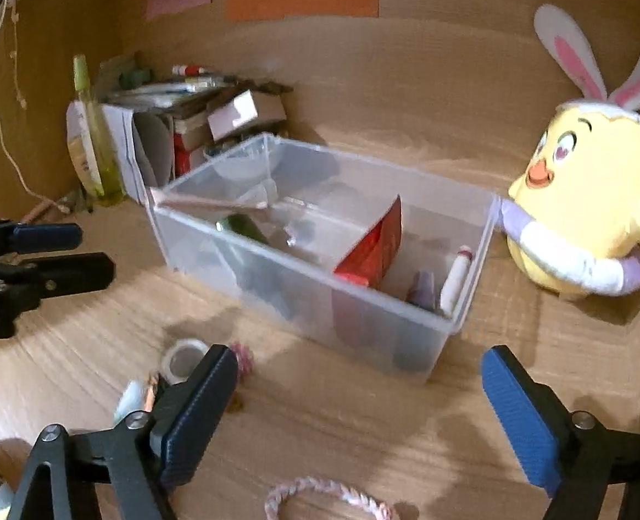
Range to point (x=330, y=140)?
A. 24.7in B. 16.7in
B.
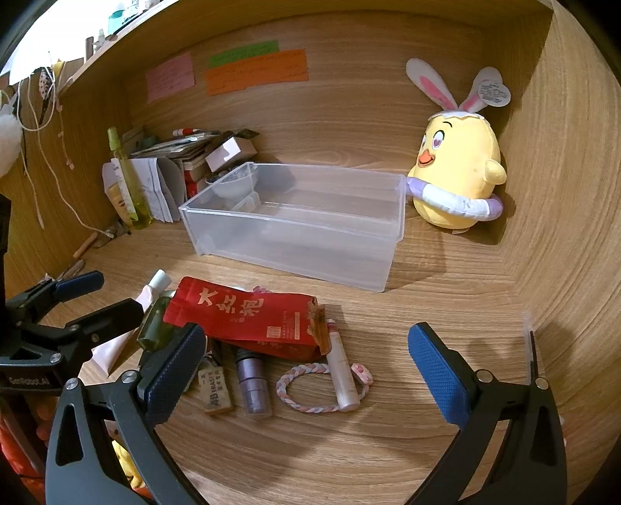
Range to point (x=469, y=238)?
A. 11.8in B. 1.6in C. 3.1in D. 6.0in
A.
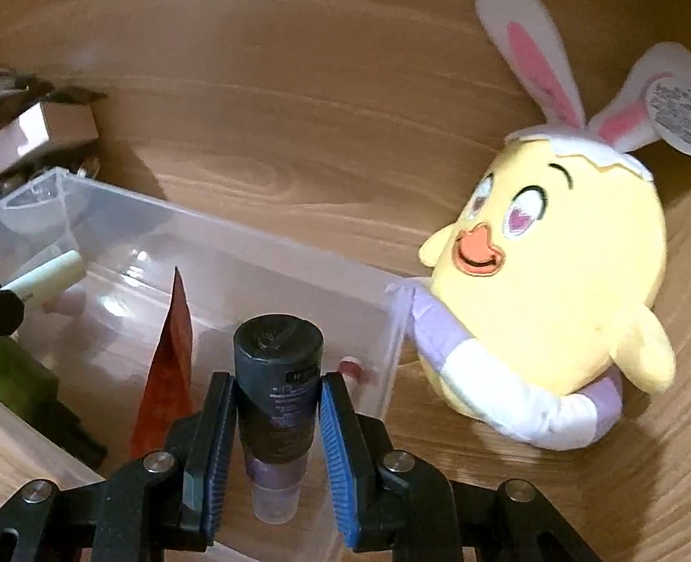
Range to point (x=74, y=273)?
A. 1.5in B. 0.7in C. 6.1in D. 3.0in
C.
